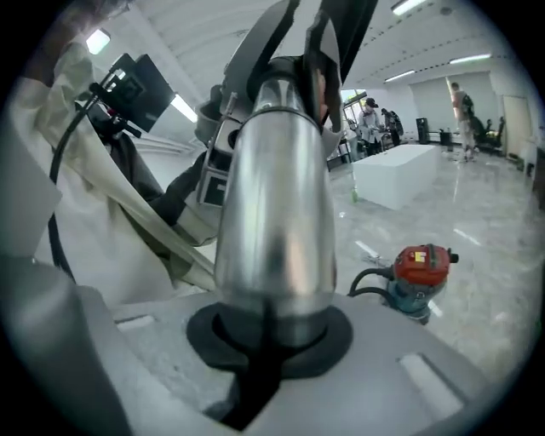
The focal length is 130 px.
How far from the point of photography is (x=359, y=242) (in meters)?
1.190

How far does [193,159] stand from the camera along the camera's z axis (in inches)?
166.89

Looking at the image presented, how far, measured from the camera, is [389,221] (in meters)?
1.193

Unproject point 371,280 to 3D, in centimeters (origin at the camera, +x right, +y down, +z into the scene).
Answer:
(77.2, 49.2, 80.9)

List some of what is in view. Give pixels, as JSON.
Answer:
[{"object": "wand", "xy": [272, 213]}]

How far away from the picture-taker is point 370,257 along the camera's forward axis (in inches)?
38.39

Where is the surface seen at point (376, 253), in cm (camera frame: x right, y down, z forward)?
(95.3, 32.5, 97.9)

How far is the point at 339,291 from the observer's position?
87.6 centimetres

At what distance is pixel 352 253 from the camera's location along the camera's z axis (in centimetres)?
112.0

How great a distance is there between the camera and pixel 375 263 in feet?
2.974

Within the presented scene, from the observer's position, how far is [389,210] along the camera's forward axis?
1332 millimetres
